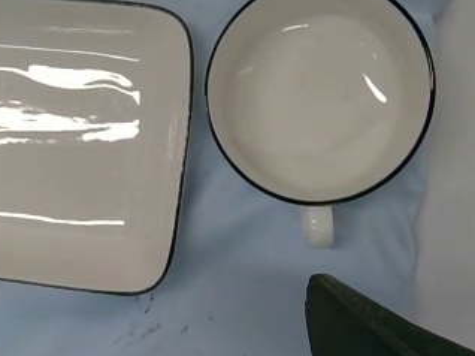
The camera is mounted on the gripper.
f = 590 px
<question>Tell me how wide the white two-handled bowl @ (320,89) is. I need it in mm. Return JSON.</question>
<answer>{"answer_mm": 105}</answer>
